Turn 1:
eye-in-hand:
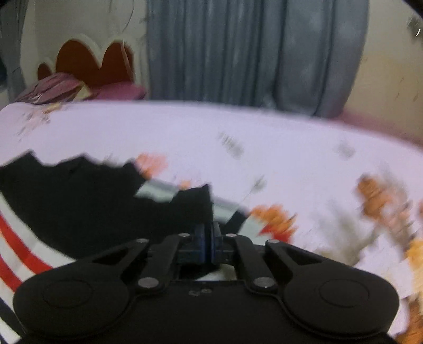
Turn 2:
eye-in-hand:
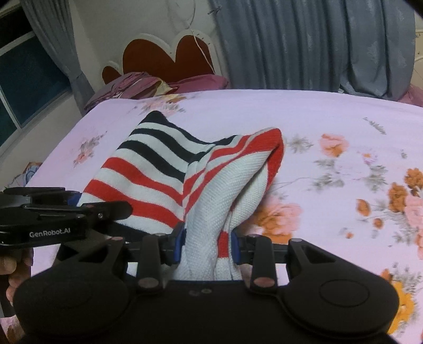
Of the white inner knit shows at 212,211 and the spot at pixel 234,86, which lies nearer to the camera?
the white inner knit shows at 212,211
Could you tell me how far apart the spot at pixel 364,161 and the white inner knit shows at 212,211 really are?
27 centimetres
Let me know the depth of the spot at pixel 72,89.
162 centimetres
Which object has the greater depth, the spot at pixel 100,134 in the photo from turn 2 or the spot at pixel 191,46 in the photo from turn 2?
the spot at pixel 191,46 in the photo from turn 2
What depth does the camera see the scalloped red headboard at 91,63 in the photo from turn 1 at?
128 centimetres
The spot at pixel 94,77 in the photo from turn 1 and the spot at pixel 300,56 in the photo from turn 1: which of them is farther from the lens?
the spot at pixel 94,77 in the photo from turn 1
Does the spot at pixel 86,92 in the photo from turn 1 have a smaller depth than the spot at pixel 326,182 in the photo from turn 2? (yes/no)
no
